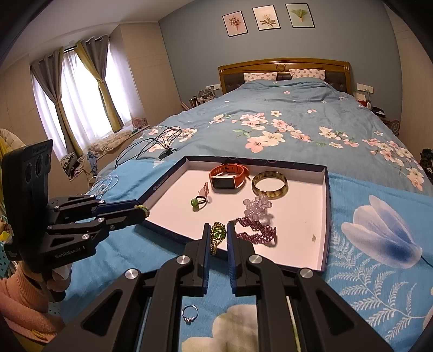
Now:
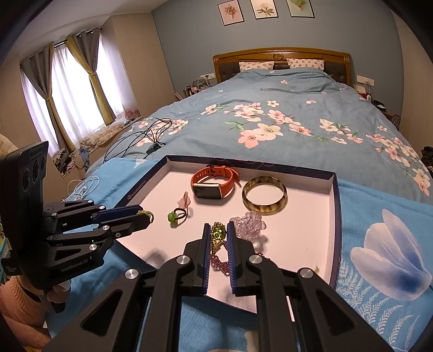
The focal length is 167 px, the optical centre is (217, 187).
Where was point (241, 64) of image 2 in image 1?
[245, 74]
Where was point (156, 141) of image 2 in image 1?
[168, 147]
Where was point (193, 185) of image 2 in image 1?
[211, 178]
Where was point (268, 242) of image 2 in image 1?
[274, 218]
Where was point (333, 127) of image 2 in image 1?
[331, 134]
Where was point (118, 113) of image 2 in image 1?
[125, 121]
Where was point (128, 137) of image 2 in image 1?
[139, 143]
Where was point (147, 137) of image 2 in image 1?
[159, 143]
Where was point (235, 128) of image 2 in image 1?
[242, 135]
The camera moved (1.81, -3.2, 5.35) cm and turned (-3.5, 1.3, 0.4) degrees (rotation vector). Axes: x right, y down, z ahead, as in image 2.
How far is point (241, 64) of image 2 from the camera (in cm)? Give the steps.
In image 1: (245, 74)
Lens distortion: too large to triangulate
Estimated depth ~ 164.0 cm
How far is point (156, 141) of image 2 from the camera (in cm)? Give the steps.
In image 1: (168, 147)
Lens distortion: too large to triangulate
Estimated depth ~ 76.0 cm
